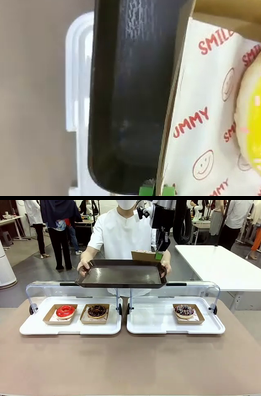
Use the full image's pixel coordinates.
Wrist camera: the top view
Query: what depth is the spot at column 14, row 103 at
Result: around 47.6 centimetres
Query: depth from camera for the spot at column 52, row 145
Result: around 49.1 centimetres
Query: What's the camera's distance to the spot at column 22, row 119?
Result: around 48.1 centimetres
